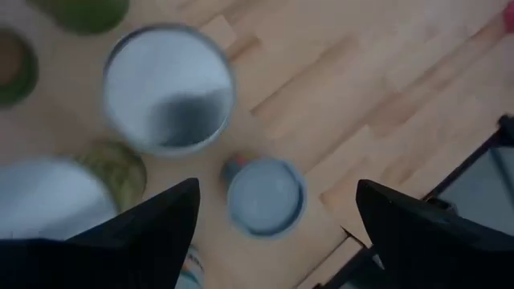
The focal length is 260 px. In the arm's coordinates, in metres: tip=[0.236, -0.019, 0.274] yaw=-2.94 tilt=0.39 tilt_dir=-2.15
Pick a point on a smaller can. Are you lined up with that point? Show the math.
Smaller can: at (265, 195)
Going straight down, the gripper lands at: (228, 156)
Offset right in the picture ~ 0.020 m
Offset up in the picture ~ -0.025 m
Picture right, in the arm's axes = (cos(yaw), sin(yaw)) = (cos(-2.94), sin(-2.94)) = (-0.980, -0.200)
Picture up, in the arm's axes = (-sin(yaw), cos(yaw)) = (0.200, -0.980)
Move = offset right * picture right + offset up * picture up = 0.020 * (-0.980, -0.200) + (-0.025) * (0.200, -0.980) = (-0.025, 0.021) m
Goal = tip + move = (0.236, -0.019) + (-0.025, 0.021) = (0.211, 0.002) m
Length of the move = sqrt((-0.025)**2 + 0.021**2) = 0.033 m
Lined up (within 0.02 m)? 0.033 >= 0.02, so no
